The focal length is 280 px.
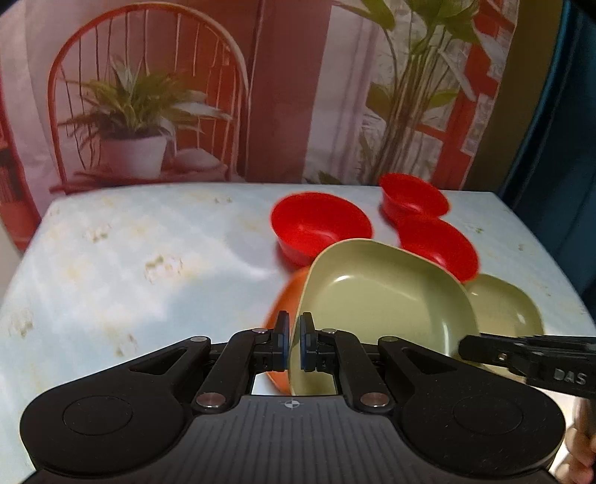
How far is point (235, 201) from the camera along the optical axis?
40.8 centimetres

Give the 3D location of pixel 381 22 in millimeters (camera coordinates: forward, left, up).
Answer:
(326, -149, 381)

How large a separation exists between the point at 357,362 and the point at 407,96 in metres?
0.514

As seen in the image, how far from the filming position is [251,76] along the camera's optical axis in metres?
0.387

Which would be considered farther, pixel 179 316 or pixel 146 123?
pixel 146 123

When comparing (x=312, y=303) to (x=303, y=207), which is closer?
(x=312, y=303)

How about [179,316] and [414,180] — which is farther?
[414,180]

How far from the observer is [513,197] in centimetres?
63.8

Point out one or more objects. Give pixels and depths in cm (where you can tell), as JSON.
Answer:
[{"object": "orange plate", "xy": [287, 306]}, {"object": "green plate", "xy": [383, 302], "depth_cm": 20.3}]

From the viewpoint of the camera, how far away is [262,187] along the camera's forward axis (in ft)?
1.480

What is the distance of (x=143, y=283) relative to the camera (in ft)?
0.922

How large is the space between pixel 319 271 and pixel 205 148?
1.258 feet

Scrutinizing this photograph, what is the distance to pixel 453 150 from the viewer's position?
513 millimetres

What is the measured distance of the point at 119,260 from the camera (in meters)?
0.298

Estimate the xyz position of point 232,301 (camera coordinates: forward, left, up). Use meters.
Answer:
(0.283, 0.062, -0.052)

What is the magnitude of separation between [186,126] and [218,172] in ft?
0.379

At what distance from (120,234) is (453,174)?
0.677 metres

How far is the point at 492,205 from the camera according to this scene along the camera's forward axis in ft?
1.738
